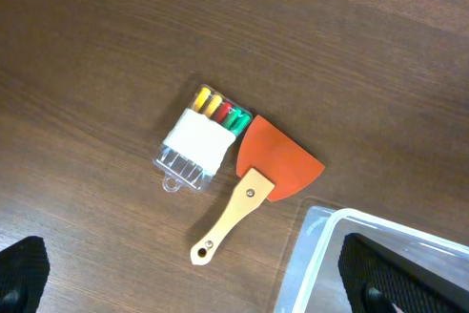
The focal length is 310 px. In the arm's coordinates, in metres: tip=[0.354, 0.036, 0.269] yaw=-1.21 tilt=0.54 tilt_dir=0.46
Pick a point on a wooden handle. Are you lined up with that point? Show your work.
Wooden handle: pixel (254, 188)
Going straight down, the gripper lands at: (209, 188)
Offset right in the image ≈ 0.052 m
Offset up in the image ≈ 0.002 m
Image right, in the arm's axes = (cos(yaw), sin(yaw)) = (cos(-1.21), sin(-1.21)) = (0.353, -0.936)
Image up, in the arm's axes = (-sin(yaw), cos(yaw)) = (0.936, 0.353)
Move = offset right × image right + offset up × image up = 0.052 × (0.353, -0.936) + 0.002 × (0.936, 0.353) = (0.020, -0.048) m
Target = tip + move = (0.354, 0.036) + (0.020, -0.048) = (0.374, -0.012) m
Length of the move = √(0.020² + (-0.048)²) = 0.052 m
Lined up (within 0.02 m)? 0.052 ≥ 0.02, so no
